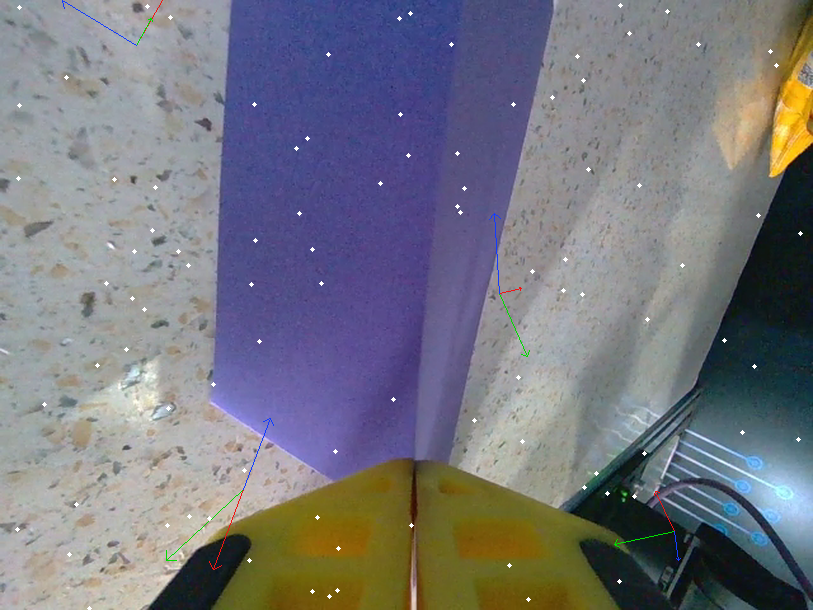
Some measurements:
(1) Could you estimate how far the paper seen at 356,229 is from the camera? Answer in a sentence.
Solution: That's 0.090 m.
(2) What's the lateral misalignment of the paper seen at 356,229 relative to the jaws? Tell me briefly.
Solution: 0.011 m to the left, roughly.
